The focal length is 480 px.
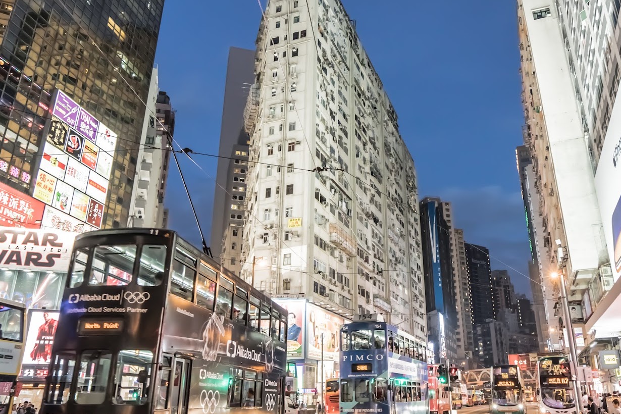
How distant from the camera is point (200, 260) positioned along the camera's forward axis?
9811 mm

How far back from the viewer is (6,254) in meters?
27.1

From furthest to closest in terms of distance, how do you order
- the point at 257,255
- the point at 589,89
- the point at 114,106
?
the point at 114,106 > the point at 257,255 > the point at 589,89

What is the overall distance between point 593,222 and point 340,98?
36.7 meters

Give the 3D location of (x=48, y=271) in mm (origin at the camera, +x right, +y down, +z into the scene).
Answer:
(-14365, 3595, 28218)

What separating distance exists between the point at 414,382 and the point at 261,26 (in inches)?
2150

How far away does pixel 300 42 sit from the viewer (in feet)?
185

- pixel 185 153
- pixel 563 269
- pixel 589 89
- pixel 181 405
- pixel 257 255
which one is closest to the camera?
pixel 181 405

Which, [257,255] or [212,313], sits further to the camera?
[257,255]

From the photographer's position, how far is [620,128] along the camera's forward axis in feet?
66.6

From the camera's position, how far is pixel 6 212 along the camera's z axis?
96.6ft

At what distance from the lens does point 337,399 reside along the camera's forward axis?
37.6m

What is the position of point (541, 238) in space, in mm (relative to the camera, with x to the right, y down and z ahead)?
(33724, 4529, 67254)

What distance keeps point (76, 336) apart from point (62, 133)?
113 feet

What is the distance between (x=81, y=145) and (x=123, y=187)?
29.4 m

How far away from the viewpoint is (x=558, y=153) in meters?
34.3

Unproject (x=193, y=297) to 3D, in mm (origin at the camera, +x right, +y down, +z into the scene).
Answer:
(-2150, 1705, 9323)

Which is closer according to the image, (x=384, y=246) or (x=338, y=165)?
(x=338, y=165)

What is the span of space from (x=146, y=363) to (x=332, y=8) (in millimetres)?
63932

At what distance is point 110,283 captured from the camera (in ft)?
27.8

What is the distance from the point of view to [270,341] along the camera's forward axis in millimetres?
13636

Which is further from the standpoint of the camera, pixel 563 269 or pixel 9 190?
pixel 563 269

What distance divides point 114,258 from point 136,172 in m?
68.0
